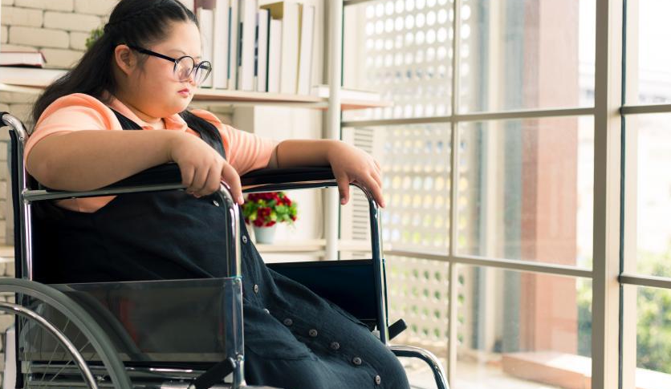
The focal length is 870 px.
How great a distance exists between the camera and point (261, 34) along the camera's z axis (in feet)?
8.46

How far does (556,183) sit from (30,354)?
6.25 feet

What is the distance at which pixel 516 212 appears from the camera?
9.59 ft

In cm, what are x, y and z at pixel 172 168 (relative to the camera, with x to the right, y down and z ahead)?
(-21, -3, 113)

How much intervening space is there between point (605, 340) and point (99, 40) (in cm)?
148

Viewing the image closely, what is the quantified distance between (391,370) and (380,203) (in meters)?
0.29

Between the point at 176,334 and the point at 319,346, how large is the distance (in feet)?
0.81

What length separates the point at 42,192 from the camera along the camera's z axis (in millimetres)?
1287

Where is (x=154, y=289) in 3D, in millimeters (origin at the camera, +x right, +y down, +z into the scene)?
(-252, 133, 1221)

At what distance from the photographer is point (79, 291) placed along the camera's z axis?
4.19ft

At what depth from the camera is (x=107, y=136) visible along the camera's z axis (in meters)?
1.21

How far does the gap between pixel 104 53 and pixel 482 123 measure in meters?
1.63

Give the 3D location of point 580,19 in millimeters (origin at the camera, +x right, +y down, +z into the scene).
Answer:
(735, -524, 2608)

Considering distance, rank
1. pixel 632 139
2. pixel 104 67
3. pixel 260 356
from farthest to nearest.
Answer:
1. pixel 632 139
2. pixel 104 67
3. pixel 260 356

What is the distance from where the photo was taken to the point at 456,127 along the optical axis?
9.11 feet

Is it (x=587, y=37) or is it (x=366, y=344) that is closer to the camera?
(x=366, y=344)

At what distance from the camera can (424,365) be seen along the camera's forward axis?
3.15m

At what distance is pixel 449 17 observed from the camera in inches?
113

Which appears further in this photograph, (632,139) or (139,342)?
(632,139)

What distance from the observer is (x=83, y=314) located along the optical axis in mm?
1209

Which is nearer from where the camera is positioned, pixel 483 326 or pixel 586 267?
pixel 586 267

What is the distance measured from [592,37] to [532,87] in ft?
1.20

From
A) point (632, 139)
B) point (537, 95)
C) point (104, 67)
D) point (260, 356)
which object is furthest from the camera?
point (537, 95)
